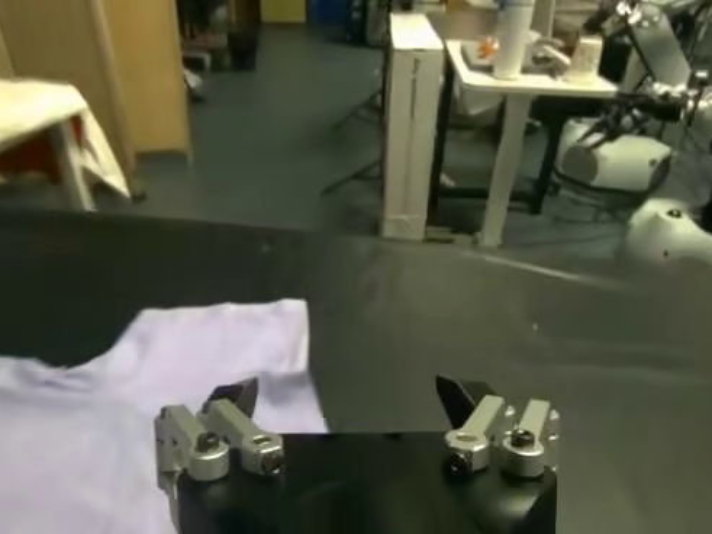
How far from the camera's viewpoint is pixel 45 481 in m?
0.288

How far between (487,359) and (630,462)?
0.119 meters

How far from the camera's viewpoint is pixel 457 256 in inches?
20.75

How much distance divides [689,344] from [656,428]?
0.115m

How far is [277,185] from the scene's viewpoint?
2562 mm

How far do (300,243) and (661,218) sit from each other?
1685mm

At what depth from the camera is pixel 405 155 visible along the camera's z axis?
1209mm

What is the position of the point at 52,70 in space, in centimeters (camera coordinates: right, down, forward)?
(-132.0, -85.5, 199.5)

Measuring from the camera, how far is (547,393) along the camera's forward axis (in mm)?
375

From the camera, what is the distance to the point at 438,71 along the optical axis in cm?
109.8

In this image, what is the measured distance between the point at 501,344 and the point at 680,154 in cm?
325.6

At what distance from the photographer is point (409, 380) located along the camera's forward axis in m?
0.379

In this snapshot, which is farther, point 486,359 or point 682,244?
point 682,244

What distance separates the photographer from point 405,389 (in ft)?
1.218

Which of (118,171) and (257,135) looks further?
(257,135)

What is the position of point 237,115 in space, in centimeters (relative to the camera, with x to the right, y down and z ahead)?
(-89.4, -113.1, 353.2)

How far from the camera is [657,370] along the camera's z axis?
40.0 centimetres

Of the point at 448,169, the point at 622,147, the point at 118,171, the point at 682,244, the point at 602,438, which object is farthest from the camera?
the point at 448,169

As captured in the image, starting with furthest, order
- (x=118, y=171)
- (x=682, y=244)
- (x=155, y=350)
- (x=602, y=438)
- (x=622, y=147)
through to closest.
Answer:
(x=622, y=147) → (x=682, y=244) → (x=118, y=171) → (x=155, y=350) → (x=602, y=438)

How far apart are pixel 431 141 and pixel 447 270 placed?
29.82 inches

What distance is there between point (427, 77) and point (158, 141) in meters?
2.032

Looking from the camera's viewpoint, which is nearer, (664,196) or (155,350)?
(155,350)

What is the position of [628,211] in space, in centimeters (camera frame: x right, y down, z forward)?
(132.1, -27.1, 239.8)
